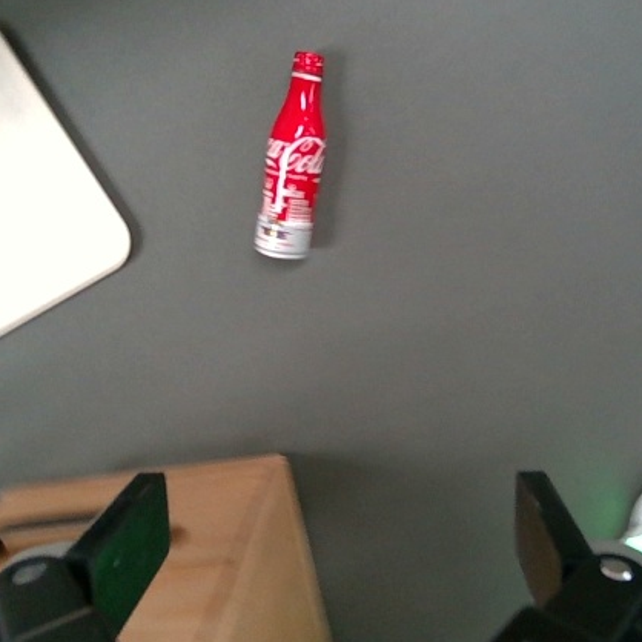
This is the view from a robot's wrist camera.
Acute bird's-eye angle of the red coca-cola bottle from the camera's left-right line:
81 deg
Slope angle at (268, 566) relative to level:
88 deg
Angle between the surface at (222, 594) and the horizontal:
86 deg
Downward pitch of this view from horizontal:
71 deg
